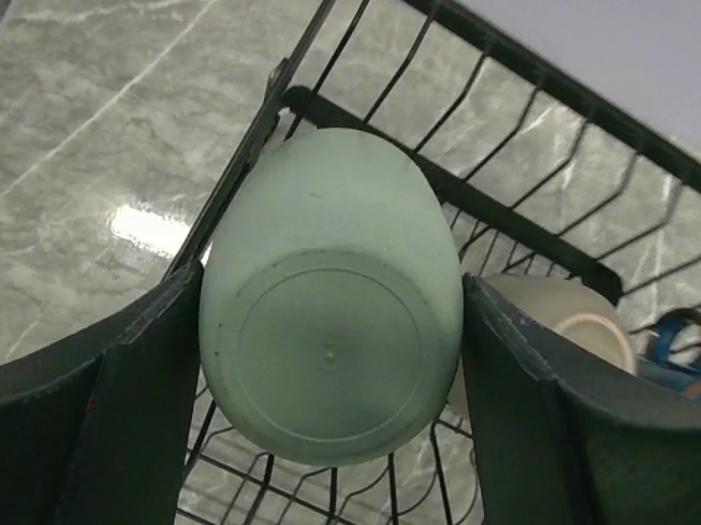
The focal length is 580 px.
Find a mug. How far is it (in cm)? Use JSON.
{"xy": [332, 294], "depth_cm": 11.1}
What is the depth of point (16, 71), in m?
0.397
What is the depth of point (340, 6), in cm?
45.7
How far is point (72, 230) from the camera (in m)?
0.396
